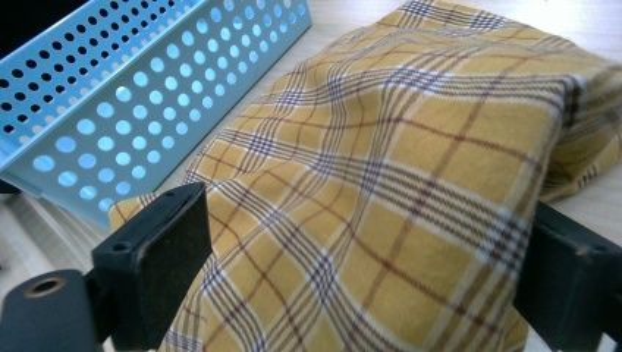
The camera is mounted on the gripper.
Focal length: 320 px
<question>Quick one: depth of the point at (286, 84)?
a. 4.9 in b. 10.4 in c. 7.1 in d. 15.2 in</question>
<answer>c</answer>
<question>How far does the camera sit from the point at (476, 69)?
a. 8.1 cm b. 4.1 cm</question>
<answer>a</answer>
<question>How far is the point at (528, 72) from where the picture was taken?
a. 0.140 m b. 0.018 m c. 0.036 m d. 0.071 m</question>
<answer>d</answer>
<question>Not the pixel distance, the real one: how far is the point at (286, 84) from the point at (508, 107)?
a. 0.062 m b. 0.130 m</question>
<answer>b</answer>
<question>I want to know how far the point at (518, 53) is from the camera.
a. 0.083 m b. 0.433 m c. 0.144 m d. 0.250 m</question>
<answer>a</answer>
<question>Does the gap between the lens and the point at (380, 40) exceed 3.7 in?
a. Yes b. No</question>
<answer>a</answer>
